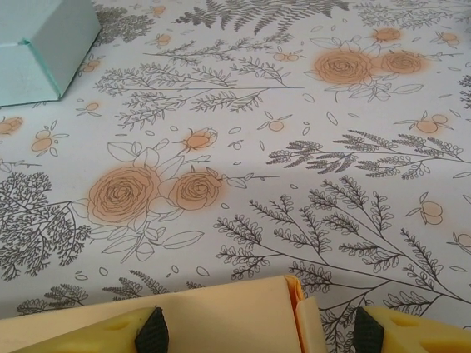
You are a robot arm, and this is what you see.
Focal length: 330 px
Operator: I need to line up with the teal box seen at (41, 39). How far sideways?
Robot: 14.2 cm to the left
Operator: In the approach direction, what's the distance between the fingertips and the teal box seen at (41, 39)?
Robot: Approx. 16.8 cm
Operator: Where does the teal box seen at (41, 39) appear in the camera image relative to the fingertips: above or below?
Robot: Above
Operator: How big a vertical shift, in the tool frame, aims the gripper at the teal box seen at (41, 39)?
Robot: 7.8 cm up
